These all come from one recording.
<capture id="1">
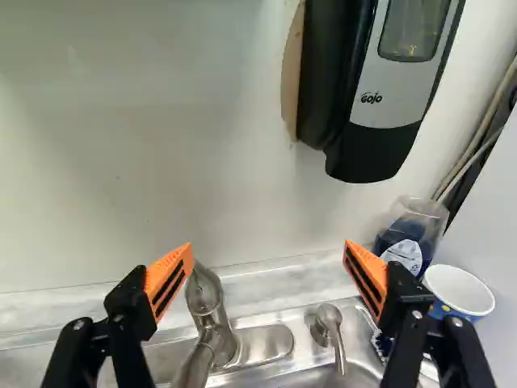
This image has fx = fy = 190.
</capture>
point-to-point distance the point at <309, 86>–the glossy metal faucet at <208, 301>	283 millimeters
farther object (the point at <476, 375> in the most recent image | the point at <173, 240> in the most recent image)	the point at <173, 240> in the most recent image
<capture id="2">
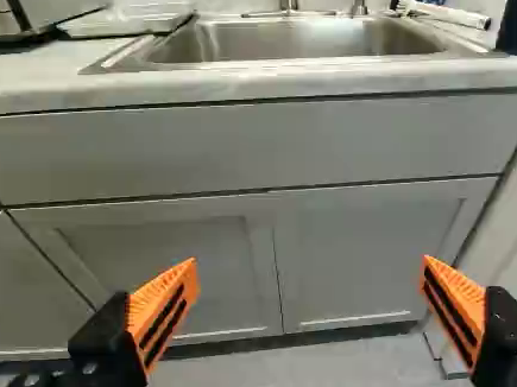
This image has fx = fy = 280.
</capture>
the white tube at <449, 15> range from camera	604 millimeters
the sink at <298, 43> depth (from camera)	779 millimeters
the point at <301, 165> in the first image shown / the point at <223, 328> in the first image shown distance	264 millimeters
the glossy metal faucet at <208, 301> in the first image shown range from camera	243 millimeters
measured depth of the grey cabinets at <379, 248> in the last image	612 millimeters
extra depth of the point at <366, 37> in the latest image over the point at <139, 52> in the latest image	226 millimeters
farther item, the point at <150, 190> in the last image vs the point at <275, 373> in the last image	the point at <275, 373> in the last image
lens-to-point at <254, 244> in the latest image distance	606 millimeters
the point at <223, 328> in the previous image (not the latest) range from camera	273 millimeters
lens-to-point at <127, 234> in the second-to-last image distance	309 millimeters
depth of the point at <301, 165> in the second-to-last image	297 millimeters
